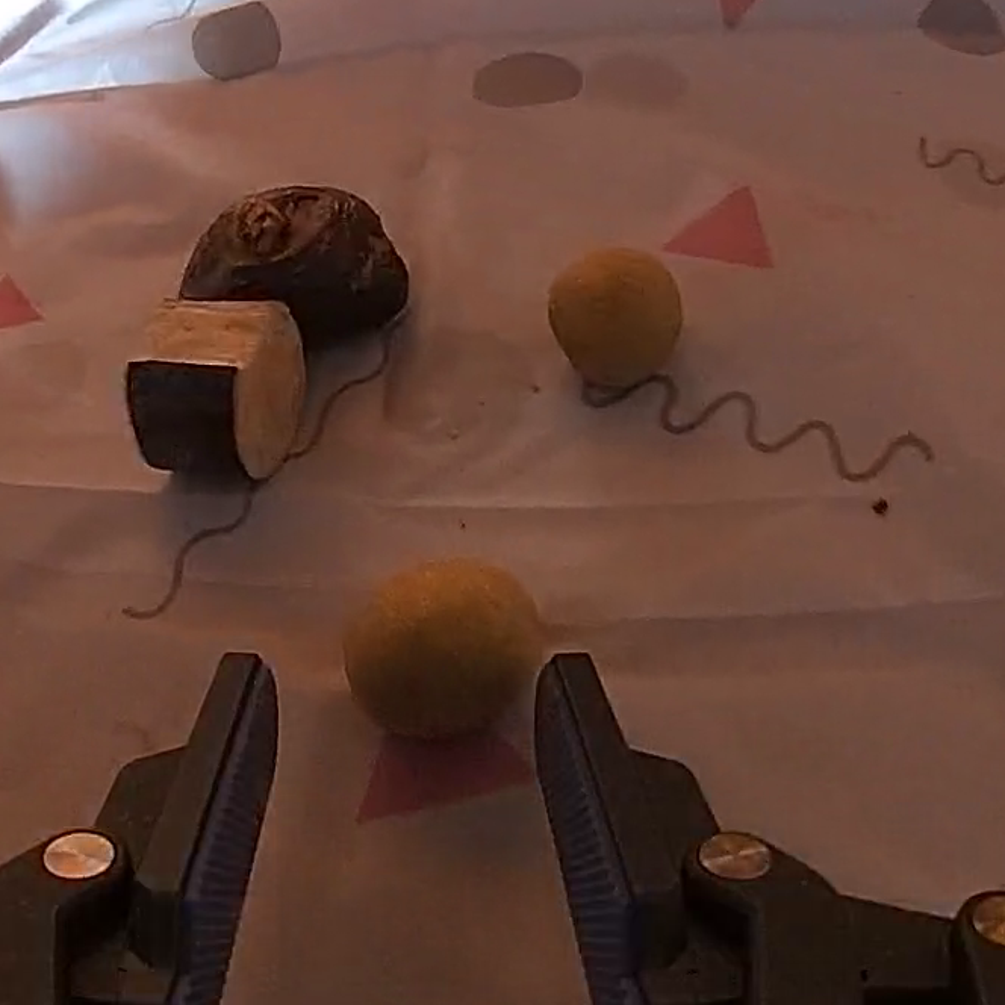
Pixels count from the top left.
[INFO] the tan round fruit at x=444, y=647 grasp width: 2.9cm
